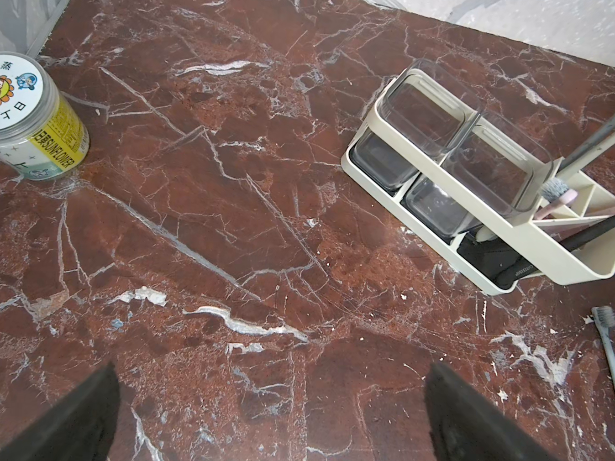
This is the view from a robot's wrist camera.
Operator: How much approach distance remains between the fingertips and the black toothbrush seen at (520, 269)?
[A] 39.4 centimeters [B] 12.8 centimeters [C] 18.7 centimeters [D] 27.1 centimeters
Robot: C
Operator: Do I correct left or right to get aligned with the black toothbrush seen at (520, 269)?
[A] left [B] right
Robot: B
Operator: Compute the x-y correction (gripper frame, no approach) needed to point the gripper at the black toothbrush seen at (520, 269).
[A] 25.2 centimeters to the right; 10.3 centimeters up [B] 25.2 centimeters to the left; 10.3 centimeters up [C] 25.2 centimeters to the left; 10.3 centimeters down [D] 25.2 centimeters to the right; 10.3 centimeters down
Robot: D
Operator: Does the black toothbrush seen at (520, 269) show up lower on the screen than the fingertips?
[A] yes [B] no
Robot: B
